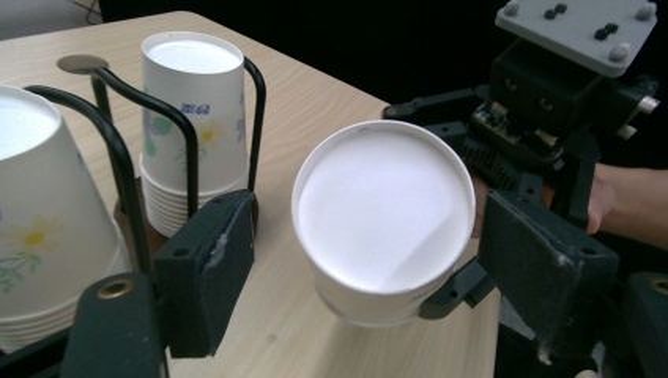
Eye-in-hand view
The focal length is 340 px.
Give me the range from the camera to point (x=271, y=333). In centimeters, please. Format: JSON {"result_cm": 23.1}
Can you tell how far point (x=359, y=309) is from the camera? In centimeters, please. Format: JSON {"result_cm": 11.2}
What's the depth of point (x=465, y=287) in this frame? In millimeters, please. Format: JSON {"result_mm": 138}
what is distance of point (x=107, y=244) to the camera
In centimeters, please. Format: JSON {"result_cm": 17.1}
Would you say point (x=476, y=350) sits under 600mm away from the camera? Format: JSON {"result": true}
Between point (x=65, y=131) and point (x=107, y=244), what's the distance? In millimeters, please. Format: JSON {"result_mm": 63}
